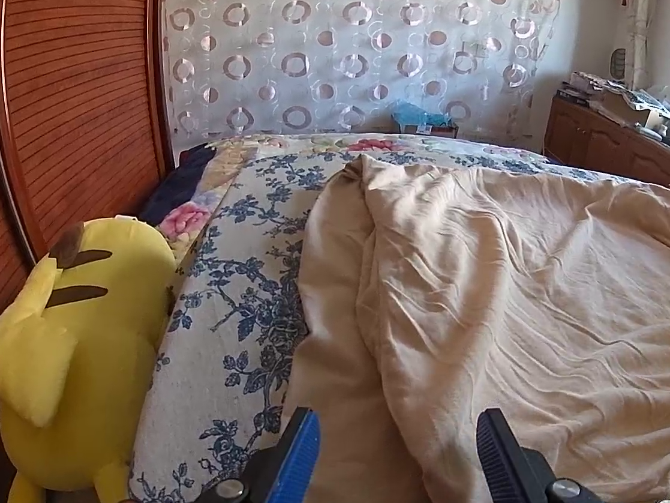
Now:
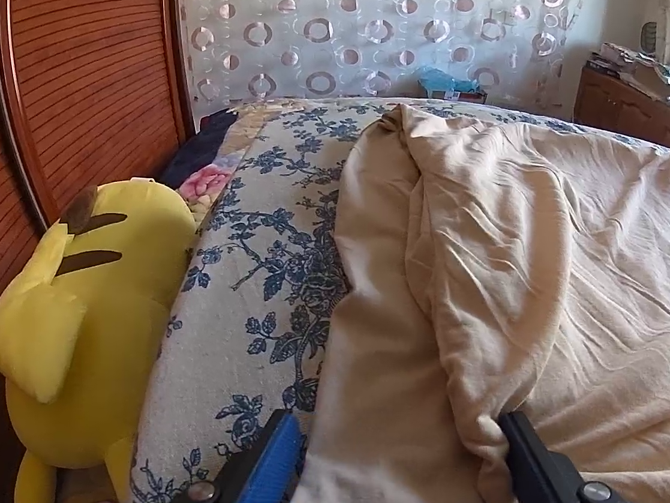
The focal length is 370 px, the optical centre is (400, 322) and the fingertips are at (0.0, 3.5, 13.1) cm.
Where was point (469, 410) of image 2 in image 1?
[410, 431]
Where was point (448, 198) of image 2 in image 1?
[394, 250]
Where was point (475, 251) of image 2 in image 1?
[414, 297]
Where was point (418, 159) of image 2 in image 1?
[373, 211]
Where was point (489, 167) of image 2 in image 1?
[436, 217]
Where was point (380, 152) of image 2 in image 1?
[341, 203]
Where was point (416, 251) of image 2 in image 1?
[365, 298]
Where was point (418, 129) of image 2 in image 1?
[375, 180]
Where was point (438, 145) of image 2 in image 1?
[390, 198]
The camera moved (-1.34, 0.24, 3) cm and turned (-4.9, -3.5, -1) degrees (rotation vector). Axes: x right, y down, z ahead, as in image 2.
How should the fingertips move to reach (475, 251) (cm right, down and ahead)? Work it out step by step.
Same point in image 1: (414, 297)
Lens distortion: too large to triangulate
Depth by eye ≈ 14.8 cm
Right of the camera = (x − centre x) × depth / focal length = (475 − 400) × 14.8 / 370 = 3.0 cm
Down from the camera = (y − centre y) × depth / focal length = (251 − 322) × 14.8 / 370 = -2.8 cm
Offset = (right, down, depth) − fingertips = (3.0, -2.8, 14.8) − (0.0, 3.5, 13.1) = (3.0, -6.3, 1.7) cm
Would the fingertips close on that exact spot? no
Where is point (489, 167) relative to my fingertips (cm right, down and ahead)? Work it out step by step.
Same point in image 1: (436, 217)
Lens distortion: too large to triangulate
Depth by eye ≈ 20.5 cm
Right of the camera ≈ 5.4 cm
Down from the camera ≈ -9.3 cm
Offset = (right, down, depth) − fingertips = (5.4, -9.3, 20.5) − (0.0, 3.5, 13.1) = (5.4, -12.8, 7.4) cm
Would the fingertips close on that exact spot? no
